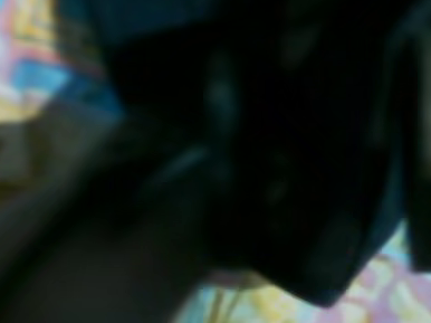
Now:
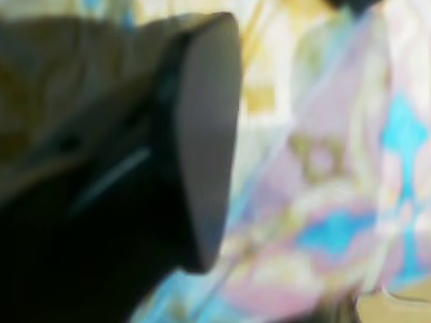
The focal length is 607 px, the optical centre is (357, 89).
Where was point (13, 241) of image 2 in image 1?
on the gripper
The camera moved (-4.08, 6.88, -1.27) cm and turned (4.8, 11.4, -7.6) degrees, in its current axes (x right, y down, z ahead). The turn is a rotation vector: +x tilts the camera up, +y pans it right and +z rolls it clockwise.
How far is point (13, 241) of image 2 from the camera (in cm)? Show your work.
Same point in image 1: it moves with the camera, so can't triangulate
Estimated depth ≈ 6.5 cm
